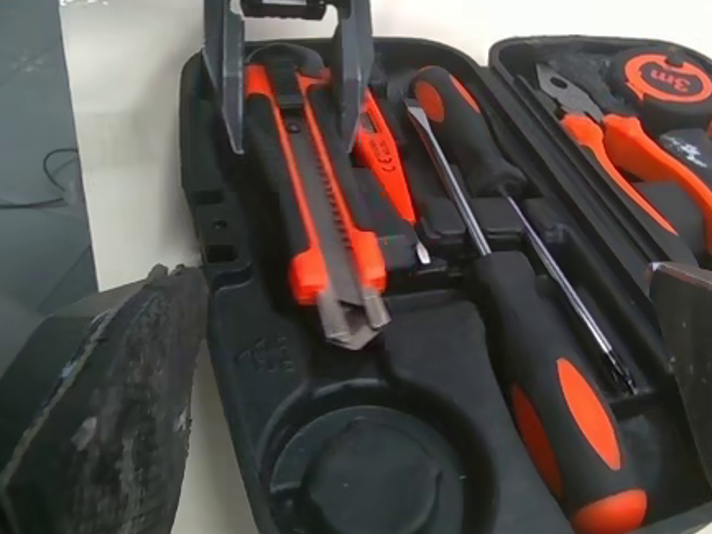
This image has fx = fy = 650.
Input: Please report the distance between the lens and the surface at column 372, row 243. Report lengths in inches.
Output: 8.2 inches
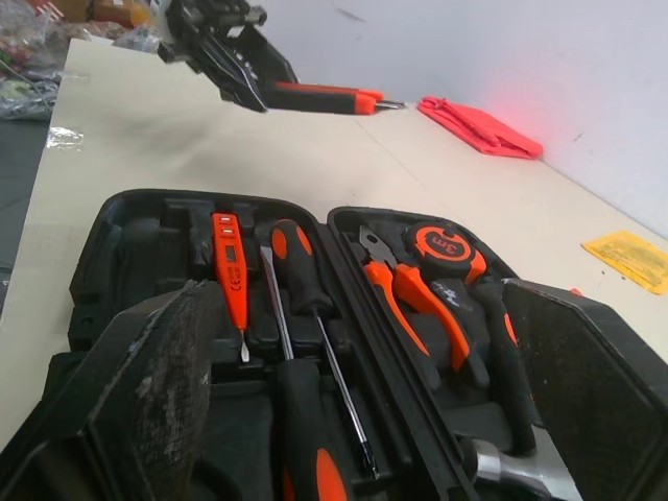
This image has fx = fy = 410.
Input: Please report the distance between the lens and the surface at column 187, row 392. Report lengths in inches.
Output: 2.9 inches
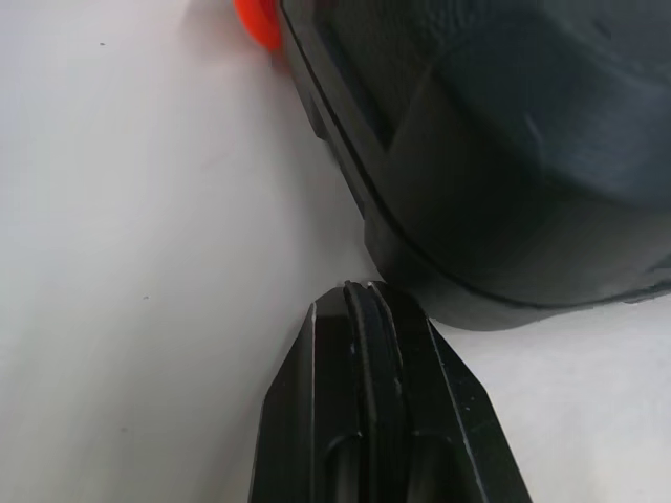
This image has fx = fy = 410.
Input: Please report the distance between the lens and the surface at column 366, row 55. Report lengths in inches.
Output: 2.8 inches
